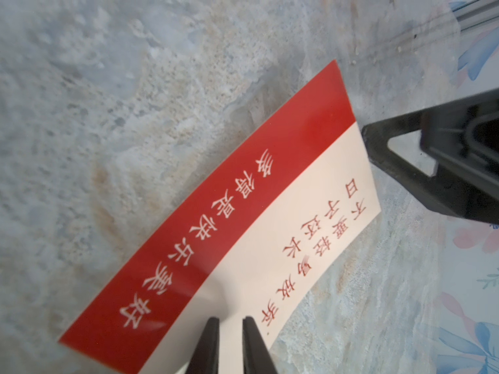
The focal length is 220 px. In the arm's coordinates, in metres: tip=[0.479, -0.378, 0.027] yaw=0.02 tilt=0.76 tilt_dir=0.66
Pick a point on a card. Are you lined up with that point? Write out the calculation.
Card: at (295, 210)
Going straight down, the gripper lands at: (222, 317)
Gap right in the picture ≈ 0.040 m
Gap up in the picture ≈ 0.044 m
Picture right, in the arm's axes = (cos(yaw), sin(yaw)) = (cos(0.02), sin(0.02)) = (1.000, 0.020)
Picture up, in the arm's axes = (-sin(yaw), cos(yaw)) = (-0.020, 1.000)
Move = gap right × picture right + gap up × picture up = 0.040 × (1.000, 0.020) + 0.044 × (-0.020, 1.000) = (0.039, 0.045) m
Goal = tip + move = (0.479, -0.378) + (0.039, 0.045) = (0.518, -0.333) m
Length of the move = √(0.039² + 0.045²) = 0.060 m
Lined up (within 0.02 m)? 0.060 ≥ 0.02, so no
